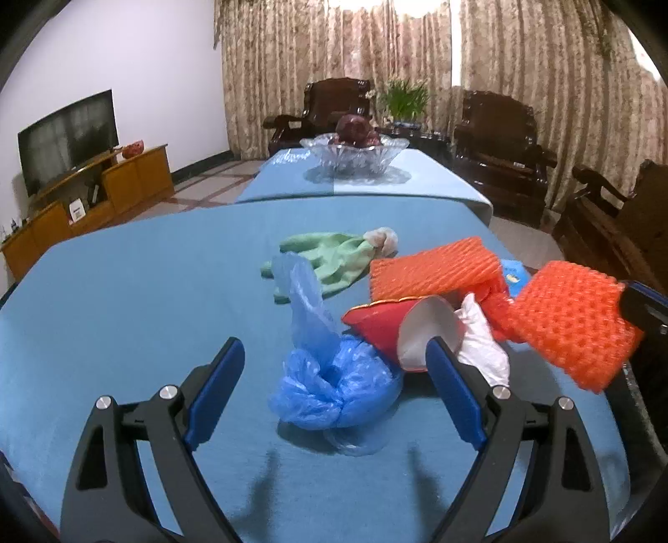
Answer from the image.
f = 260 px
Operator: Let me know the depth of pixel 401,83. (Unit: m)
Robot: approximately 1.56 m
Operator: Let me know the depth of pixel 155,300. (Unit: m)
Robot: approximately 0.26 m
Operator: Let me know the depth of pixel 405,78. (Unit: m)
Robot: approximately 1.90 m
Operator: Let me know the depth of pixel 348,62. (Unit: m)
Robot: approximately 2.00 m
